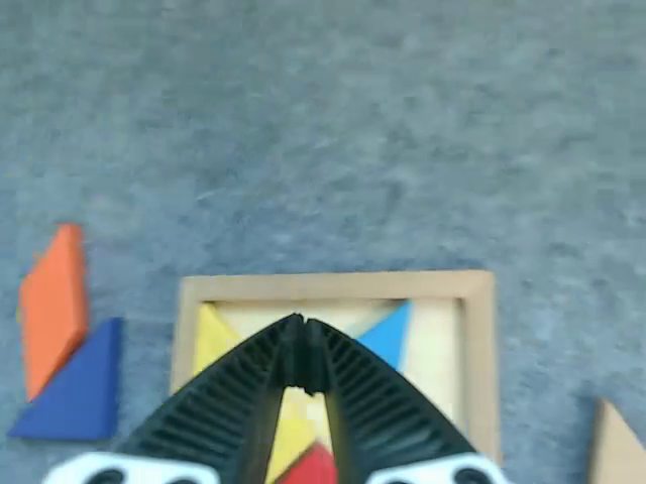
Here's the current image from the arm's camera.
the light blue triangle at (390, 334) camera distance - 0.17 meters
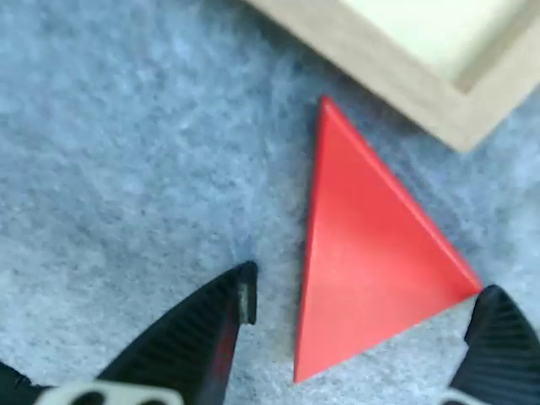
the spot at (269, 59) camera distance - 0.08 meters
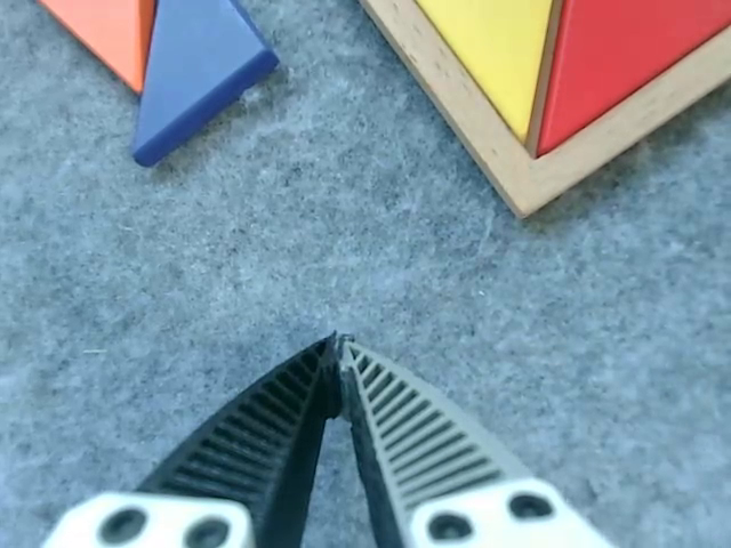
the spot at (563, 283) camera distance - 0.12 meters
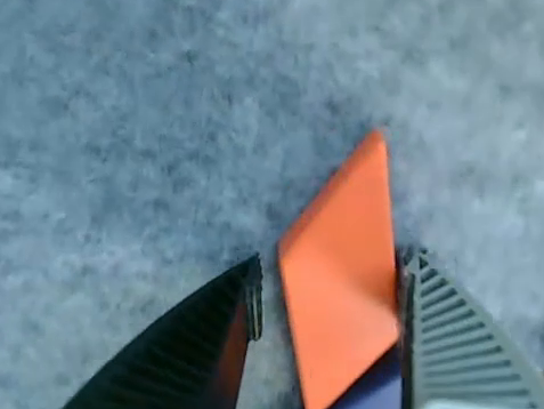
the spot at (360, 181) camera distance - 0.10 meters
